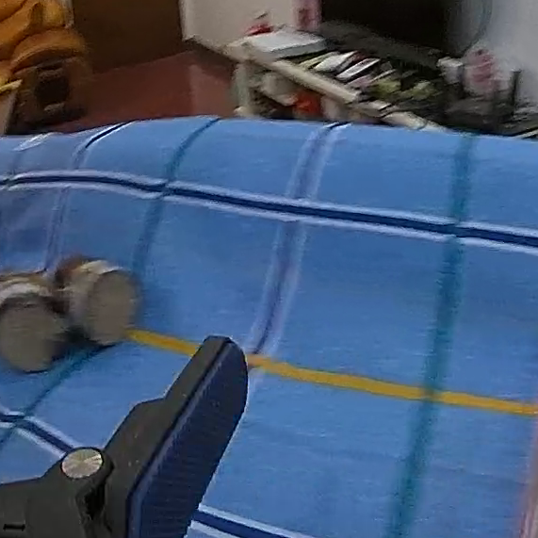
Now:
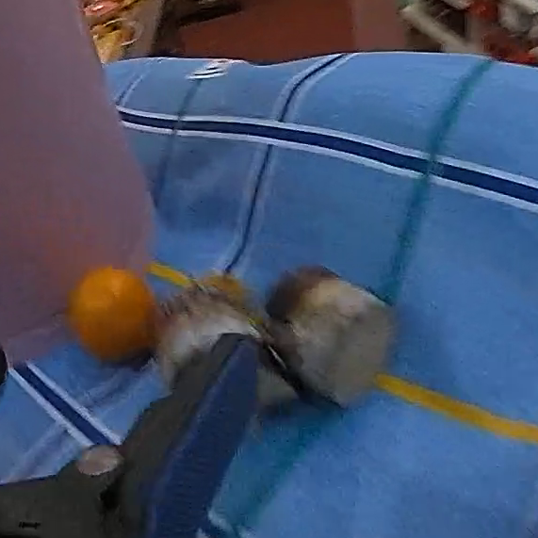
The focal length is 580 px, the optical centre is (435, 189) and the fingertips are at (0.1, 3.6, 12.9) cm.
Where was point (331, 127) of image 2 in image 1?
[105, 170]
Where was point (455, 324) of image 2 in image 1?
[178, 291]
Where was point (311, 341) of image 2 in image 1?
[75, 293]
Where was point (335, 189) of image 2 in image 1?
[105, 211]
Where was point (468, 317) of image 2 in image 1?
[187, 285]
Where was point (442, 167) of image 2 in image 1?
[172, 188]
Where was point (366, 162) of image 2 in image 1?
[125, 191]
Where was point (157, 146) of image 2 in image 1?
out of view
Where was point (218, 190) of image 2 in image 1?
[33, 224]
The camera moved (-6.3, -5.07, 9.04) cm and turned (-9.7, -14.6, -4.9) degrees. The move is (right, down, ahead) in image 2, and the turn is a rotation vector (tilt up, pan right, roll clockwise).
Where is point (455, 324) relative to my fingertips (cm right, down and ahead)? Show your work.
Match in image 1: (178, 291)
Lens distortion: significant, but it mostly cancels in the depth
With the camera's turn undone = (178, 291) rotated by (9.7, 14.6, 4.9) degrees = (339, 173)
Disparity in y = 173 - 324 = -151 px
Pixels from centre = 173 - 189 = -16 px
Depth = (focal length * move down - pixels from centre * move ahead) / disparity = (580 * (-5.07) - (-16) * 9.04) / (-151) = (-2940.6 - (-144.64)) / (-151) = -2795.96 / (-151) = 18.5 cm
Right of the camera = (x - centre x) * depth / focal length = (455 - 435) * 18.5 / 580 = 0.6 cm
Down from the camera = (y - centre y) * depth / focal length = (324 - 189) * 18.5 / 580 = 4.3 cm
Offset = (right, down, depth) - fingertips = (0.6, 4.3, 18.5) - (0.1, 3.6, 12.9) = (0.5, 0.7, 5.6) cm
Between the fingers? no
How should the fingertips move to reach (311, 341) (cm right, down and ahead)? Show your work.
Match in image 1: (75, 293)
Lens distortion: significant, but it mostly cancels in the depth
With the camera's turn undone = (75, 293) rotated by (9.7, 14.6, 4.9) degrees = (255, 166)
Disparity in y = 166 - 341 = -175 px
Pixels from centre = 166 - 189 = -23 px
Depth = (focal length * move down - pixels from centre * move ahead) / disparity = (580 * (-5.07) - (-23) * 9.04) / (-175) = (-2940.6 - (-207.92)) / (-175) = -2732.68 / (-175) = 15.6 cm
Right of the camera ~ -3.5 cm
Down from the camera ~ 4.3 cm
Offset = (right, down, depth) - fingertips = (-3.5, 4.3, 15.6) - (0.1, 3.6, 12.9) = (-3.6, 0.7, 2.7) cm
Between the fingers? no
